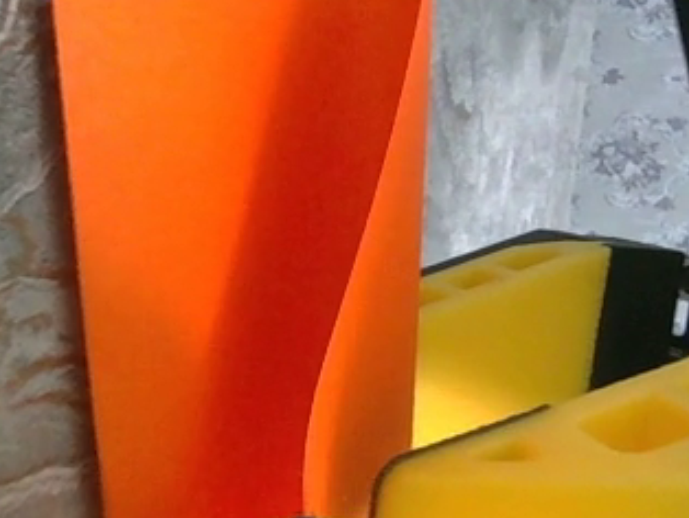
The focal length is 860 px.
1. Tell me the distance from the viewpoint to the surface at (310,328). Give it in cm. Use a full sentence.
The distance between the lens and the surface at (310,328) is 10.9 cm.
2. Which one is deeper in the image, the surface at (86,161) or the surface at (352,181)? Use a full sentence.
Of the surface at (352,181) and the surface at (86,161), the one farther from the camera is the surface at (352,181).
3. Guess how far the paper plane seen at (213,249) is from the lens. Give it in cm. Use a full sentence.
The distance between the lens and the paper plane seen at (213,249) is 9.1 cm.
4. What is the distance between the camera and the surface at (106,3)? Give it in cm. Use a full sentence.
Looking through the camera, the surface at (106,3) is about 7.4 cm away.
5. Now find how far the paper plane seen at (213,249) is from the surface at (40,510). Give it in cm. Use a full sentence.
distance from the surface at (40,510) to the paper plane seen at (213,249) is roughly 3.1 cm
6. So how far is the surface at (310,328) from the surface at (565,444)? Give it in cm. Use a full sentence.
The 3D distance between the surface at (310,328) and the surface at (565,444) comes to 3.4 cm.
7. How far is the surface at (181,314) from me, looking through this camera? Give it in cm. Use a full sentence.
Looking through the camera, the surface at (181,314) is about 8.8 cm away.
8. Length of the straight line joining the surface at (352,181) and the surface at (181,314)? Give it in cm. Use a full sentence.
The surface at (352,181) and the surface at (181,314) are 3.4 cm apart.
